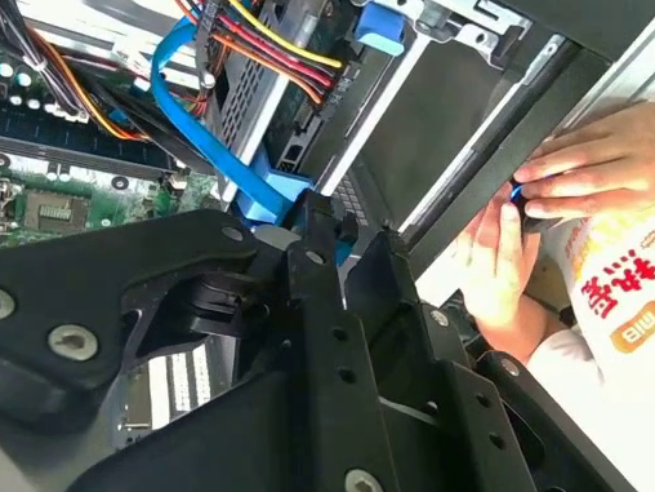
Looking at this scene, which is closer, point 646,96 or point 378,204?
point 378,204

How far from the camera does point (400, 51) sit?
0.579 feet

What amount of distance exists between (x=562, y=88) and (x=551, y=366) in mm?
623

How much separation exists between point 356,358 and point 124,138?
10.09 inches

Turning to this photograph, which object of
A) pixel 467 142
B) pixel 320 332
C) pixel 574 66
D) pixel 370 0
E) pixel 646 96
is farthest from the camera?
pixel 646 96

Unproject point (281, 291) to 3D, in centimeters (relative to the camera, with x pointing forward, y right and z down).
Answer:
(10.5, -0.9, 0.9)

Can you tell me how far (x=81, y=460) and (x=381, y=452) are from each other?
0.039 m

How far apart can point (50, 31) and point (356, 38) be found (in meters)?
0.216

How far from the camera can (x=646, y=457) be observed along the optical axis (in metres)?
0.646

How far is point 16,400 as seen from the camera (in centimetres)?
6.2

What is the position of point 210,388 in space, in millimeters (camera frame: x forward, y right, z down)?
(473, -110, 134)

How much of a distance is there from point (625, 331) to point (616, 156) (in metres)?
0.316

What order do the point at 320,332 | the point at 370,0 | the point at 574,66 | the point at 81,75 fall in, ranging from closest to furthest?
the point at 320,332, the point at 370,0, the point at 574,66, the point at 81,75

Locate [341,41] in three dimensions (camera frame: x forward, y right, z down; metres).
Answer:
(0.181, 0.005, -0.071)

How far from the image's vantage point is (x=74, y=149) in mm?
305

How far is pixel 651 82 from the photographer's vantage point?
1.490ft

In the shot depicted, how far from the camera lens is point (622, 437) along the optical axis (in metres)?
0.659

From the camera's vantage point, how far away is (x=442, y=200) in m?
0.229

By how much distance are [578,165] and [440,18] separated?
30.5 centimetres

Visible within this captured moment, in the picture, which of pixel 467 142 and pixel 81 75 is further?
pixel 81 75

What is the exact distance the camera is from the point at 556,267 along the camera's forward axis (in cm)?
78.2

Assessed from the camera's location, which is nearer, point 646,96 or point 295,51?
point 295,51

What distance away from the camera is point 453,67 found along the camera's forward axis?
0.803ft
